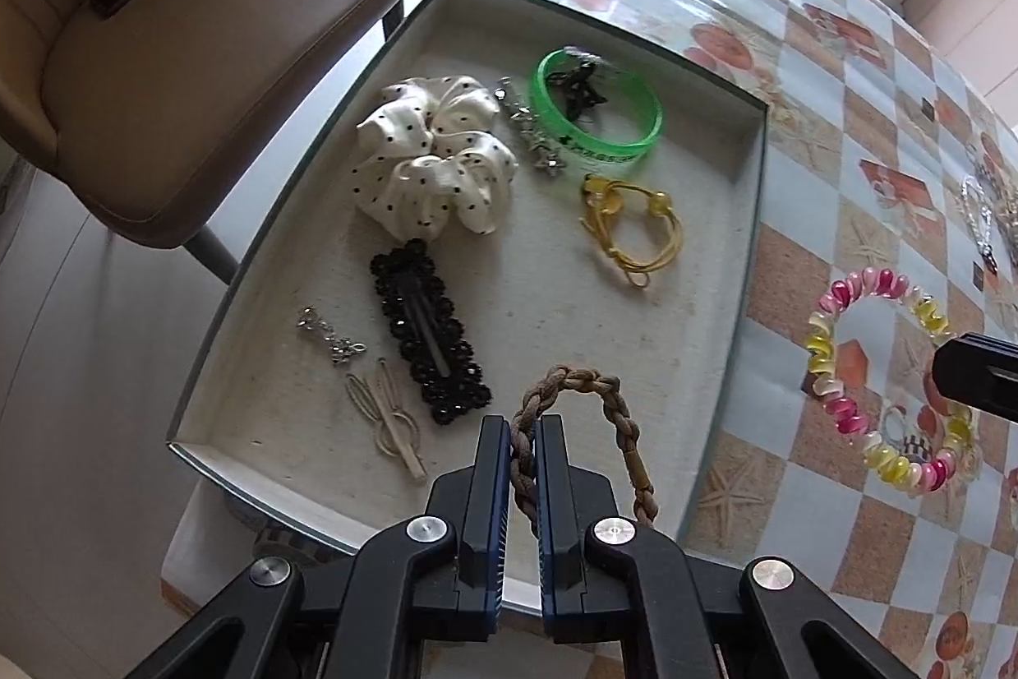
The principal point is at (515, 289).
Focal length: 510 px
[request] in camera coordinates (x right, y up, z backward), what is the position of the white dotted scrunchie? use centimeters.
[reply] (-3.5, 5.4, -19.3)
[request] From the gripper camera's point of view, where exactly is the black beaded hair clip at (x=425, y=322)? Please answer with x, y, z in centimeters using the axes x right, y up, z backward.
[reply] (-4.2, -0.9, -21.5)
